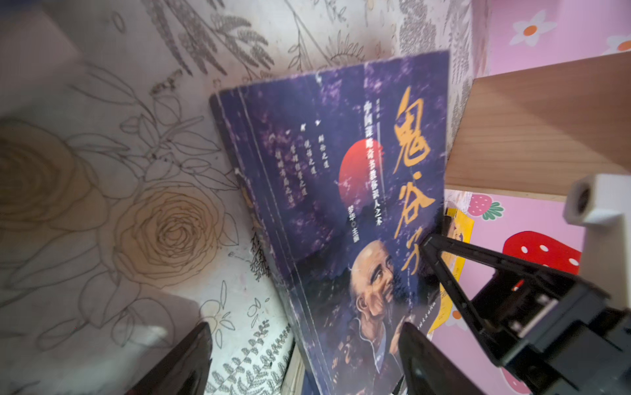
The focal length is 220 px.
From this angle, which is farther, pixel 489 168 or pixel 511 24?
pixel 511 24

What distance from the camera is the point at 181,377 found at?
71 mm

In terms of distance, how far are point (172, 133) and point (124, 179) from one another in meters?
0.021

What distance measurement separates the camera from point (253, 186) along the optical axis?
91mm

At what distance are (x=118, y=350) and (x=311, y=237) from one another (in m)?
0.084

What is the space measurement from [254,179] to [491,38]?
1.861ft

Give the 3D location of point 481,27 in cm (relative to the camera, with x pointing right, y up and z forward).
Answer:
(28.0, 26.7, 35.5)

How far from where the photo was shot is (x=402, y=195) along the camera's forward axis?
0.547 ft

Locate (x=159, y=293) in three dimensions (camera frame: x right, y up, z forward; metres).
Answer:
(-0.056, -0.031, 0.083)

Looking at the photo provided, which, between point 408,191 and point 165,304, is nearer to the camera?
point 165,304

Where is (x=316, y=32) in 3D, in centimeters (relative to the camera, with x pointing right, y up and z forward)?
(0.5, 8.4, 11.5)

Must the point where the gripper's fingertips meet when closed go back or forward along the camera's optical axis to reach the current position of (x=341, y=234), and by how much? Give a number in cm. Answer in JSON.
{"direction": "forward", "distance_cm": 3.3}

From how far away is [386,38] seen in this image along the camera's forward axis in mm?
162

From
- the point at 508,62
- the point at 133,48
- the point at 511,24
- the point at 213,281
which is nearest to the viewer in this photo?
the point at 133,48

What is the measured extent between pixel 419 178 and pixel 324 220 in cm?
10.8

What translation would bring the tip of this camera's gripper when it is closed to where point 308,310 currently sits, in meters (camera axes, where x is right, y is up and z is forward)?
(0.000, -0.005, 0.029)

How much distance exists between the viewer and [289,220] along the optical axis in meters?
0.104

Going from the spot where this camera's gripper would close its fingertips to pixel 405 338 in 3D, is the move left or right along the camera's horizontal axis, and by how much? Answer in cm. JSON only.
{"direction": "right", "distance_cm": 3.8}

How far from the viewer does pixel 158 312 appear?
84 mm

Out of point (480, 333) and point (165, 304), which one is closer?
point (165, 304)

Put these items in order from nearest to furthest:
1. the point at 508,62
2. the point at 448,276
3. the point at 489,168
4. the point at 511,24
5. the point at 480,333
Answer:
the point at 480,333, the point at 448,276, the point at 489,168, the point at 511,24, the point at 508,62

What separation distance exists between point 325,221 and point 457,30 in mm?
313

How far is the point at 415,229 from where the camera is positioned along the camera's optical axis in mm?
198

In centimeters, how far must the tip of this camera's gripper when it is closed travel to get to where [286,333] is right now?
5.0

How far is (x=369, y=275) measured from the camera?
158mm

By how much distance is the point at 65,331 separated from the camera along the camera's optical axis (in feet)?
0.218

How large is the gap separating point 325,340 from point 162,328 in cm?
9.2
